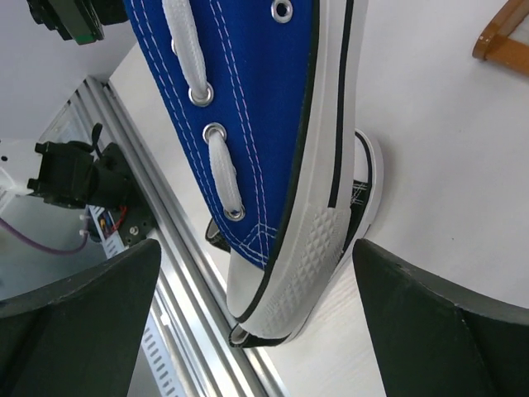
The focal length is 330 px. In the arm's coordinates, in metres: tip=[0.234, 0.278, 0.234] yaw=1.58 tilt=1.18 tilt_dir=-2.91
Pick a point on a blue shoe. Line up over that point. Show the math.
Blue shoe: at (256, 78)
Where the gripper would land: (256, 245)
Offset right in the picture ≈ 0.021 m
Offset up in the picture ≈ 0.058 m
Picture right, in the arm's axes = (cos(yaw), sin(yaw)) = (cos(1.58), sin(1.58)) = (-0.009, 1.000)
Picture up, in the arm's axes = (-sin(yaw), cos(yaw)) = (-1.000, -0.009)
Move = offset right × picture right + offset up × picture up = 0.021 × (-0.009, 1.000) + 0.058 × (-1.000, -0.009) = (-0.058, 0.020) m
New position = tip + move = (0.234, 0.278) + (-0.058, 0.020) = (0.176, 0.298) m
Distance to move = √((-0.058)² + 0.020²) = 0.061 m
Lined up to begin with (within 0.02 m)? 0.061 ≥ 0.02, so no
